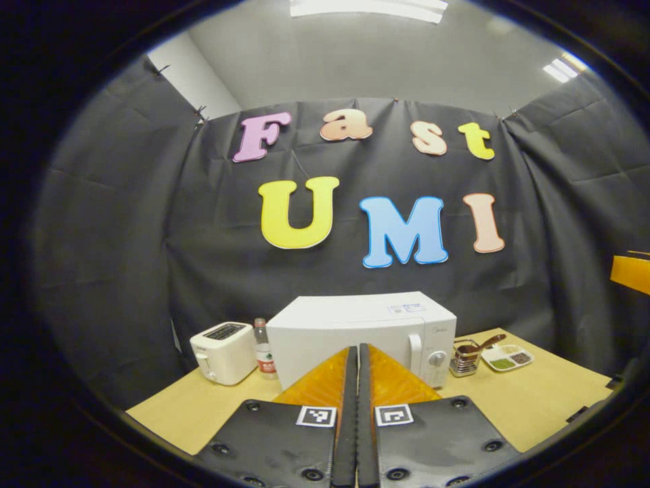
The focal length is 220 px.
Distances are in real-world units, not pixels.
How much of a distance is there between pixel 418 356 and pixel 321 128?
1160 millimetres

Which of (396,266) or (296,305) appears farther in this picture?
(396,266)

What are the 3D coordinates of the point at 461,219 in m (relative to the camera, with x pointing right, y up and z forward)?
(0.602, 0.127, 0.821)

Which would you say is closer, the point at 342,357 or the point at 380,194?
the point at 342,357

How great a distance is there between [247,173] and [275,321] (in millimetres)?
789

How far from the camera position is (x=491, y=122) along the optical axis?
2.867 feet

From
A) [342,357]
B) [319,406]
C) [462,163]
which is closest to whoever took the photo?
[319,406]

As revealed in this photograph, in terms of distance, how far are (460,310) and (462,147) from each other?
0.948m

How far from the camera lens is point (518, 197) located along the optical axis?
0.780 meters

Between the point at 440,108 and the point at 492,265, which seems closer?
the point at 492,265

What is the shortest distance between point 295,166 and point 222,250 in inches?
21.11

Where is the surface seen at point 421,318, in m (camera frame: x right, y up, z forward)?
(0.207, -0.188, 0.415)

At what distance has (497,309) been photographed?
698 millimetres

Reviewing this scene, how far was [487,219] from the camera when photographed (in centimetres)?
80.0

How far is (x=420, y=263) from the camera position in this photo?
0.819 meters

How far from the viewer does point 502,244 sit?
76.2 centimetres

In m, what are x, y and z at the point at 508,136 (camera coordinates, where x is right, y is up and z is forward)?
(1.118, 0.799, 0.825)

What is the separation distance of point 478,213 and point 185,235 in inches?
54.28

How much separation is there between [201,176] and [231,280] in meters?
0.618

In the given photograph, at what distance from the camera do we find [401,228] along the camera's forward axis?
2.760 feet

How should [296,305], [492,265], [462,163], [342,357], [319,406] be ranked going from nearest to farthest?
[319,406]
[342,357]
[296,305]
[492,265]
[462,163]

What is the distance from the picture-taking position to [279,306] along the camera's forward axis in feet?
2.760

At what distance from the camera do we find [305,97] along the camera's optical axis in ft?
6.915
